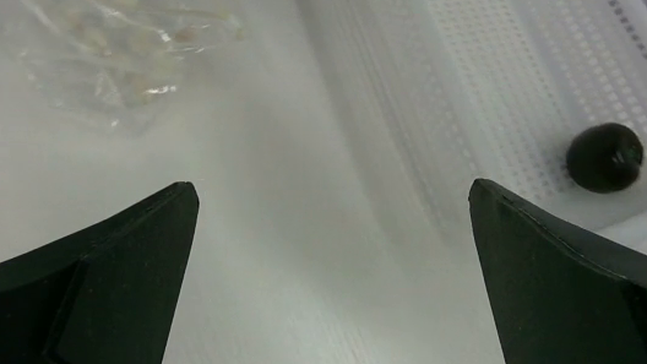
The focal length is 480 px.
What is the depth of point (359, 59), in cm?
44.8
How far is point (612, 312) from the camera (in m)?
0.07
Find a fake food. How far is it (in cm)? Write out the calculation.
Position in the image: (604, 158)
Endpoints: (604, 124), (604, 193)
Apparent size = 193 − 124 = 69 px
True size ≈ 6.3 cm
Distance from the camera = focal length × true size ÷ apparent size = 480 × 6.3 ÷ 69 = 43.8 cm
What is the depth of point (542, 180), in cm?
46.4
